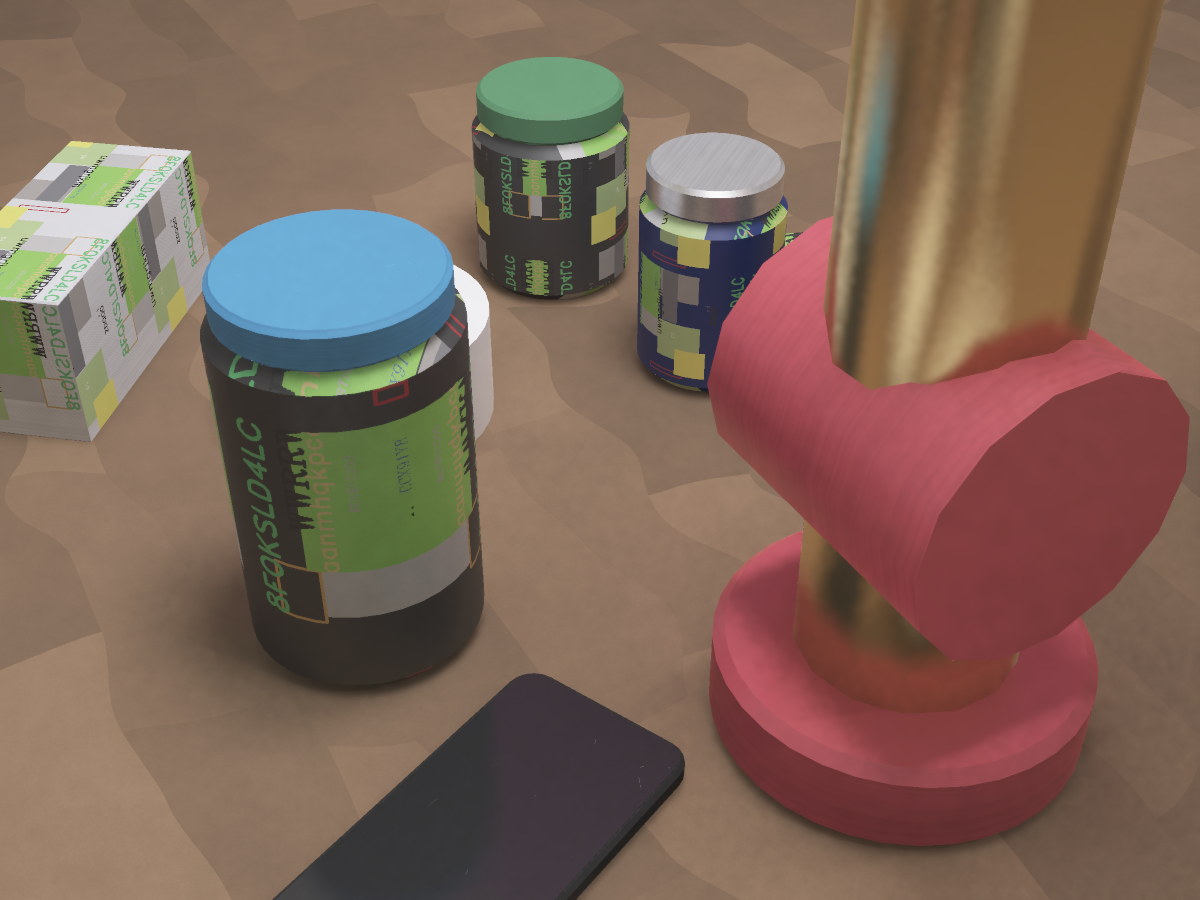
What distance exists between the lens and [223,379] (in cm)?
47.5

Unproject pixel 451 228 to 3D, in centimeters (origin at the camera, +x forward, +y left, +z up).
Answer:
(80.6, 7.7, 11.5)

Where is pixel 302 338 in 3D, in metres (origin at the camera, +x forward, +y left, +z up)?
(0.455, 0.087, 0.033)

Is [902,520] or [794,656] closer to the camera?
[902,520]

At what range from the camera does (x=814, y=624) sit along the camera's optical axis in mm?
491

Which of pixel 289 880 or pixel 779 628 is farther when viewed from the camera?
pixel 779 628

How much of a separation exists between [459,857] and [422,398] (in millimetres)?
141

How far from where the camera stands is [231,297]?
0.470m

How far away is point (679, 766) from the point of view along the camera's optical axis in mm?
505

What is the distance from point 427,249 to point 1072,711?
25.0 centimetres

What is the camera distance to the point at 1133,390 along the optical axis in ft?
1.350

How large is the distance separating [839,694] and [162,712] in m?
0.231

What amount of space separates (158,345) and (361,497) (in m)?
0.266

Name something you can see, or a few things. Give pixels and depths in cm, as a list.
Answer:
- jar [551,177]: 70.4 cm

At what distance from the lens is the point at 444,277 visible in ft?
1.576

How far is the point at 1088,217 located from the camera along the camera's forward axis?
38.9 cm

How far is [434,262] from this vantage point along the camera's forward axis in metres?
0.486
